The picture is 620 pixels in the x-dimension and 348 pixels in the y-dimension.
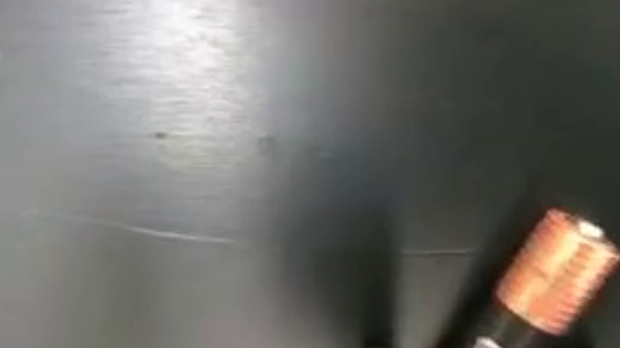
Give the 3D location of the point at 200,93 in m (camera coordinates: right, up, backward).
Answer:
(-0.014, 0.010, -0.103)

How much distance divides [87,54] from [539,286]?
0.067 metres

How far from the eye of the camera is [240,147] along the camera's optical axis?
4.10 inches

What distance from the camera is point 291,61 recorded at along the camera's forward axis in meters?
0.100

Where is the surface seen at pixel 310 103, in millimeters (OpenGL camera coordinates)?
(0, 9, -101)

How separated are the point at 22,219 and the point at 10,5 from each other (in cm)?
2.9

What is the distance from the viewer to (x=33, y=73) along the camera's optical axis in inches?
4.14

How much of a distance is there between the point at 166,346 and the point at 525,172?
0.193ft

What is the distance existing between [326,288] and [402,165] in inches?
0.83

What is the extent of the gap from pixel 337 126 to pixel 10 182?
1.81 inches

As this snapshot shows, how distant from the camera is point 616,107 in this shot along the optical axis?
0.317 ft

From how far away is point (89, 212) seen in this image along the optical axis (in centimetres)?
10.9

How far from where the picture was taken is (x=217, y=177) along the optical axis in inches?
4.16

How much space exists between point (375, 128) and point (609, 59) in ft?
0.104

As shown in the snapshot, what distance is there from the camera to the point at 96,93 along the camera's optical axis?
0.344ft

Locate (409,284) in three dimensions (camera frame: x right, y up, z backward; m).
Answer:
(0.014, -0.016, -0.105)

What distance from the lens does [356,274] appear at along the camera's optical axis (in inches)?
4.18

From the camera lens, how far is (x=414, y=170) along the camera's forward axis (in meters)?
0.102
